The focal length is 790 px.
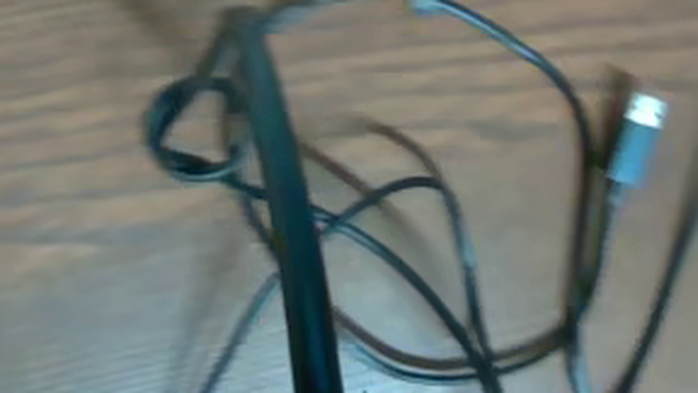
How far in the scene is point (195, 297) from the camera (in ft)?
1.088

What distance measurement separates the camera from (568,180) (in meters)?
0.361

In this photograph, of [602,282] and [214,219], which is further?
[602,282]

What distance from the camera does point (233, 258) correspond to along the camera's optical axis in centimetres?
33.4

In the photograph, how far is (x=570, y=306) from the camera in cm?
36.0

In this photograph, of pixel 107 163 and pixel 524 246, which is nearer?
pixel 107 163

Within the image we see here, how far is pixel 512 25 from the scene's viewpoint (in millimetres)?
357

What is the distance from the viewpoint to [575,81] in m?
0.362

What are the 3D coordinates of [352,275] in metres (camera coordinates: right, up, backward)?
(0.001, -0.034, -0.343)

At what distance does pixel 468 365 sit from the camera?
0.352 meters

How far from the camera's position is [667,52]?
370 millimetres

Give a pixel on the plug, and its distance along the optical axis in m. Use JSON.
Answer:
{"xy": [643, 127], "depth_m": 0.346}

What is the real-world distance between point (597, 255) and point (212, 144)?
7.09 inches

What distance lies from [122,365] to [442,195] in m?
0.154

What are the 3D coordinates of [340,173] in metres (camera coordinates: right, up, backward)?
(-0.004, 0.010, -0.343)

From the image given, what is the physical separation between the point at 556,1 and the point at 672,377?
181 millimetres

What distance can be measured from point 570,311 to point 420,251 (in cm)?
7.5
